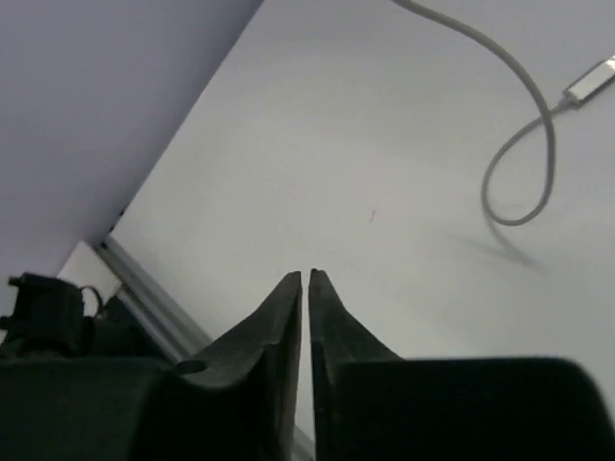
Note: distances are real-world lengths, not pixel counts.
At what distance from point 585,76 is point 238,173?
0.380 metres

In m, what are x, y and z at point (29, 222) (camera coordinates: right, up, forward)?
(-0.422, 0.012, 0.694)

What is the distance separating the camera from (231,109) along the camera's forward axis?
0.640 meters

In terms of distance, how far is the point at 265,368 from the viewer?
74 mm

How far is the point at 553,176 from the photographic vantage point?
324 millimetres

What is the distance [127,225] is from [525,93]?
558 mm

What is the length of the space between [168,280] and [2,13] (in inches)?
16.38

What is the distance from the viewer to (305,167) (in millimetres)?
495

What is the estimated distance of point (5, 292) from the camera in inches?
27.68

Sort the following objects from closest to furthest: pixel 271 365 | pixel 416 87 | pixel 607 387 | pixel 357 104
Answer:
pixel 271 365, pixel 607 387, pixel 416 87, pixel 357 104

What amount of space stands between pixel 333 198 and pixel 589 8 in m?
0.273

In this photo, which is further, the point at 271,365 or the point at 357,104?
the point at 357,104

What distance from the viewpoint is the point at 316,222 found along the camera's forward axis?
1.476ft

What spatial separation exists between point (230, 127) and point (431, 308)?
1.303ft

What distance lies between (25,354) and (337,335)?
437 mm

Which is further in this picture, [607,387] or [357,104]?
[357,104]

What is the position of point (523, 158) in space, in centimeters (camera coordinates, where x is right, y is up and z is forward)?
(16.8, 5.6, 34.4)

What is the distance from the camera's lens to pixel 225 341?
0.090 m

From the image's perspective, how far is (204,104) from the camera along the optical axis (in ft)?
2.285

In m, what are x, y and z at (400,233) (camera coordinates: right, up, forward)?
(0.079, -0.003, 0.385)

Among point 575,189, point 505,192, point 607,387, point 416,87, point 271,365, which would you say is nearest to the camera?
point 271,365

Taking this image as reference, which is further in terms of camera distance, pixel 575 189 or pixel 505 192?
pixel 505 192

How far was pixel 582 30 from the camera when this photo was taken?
35.8 centimetres
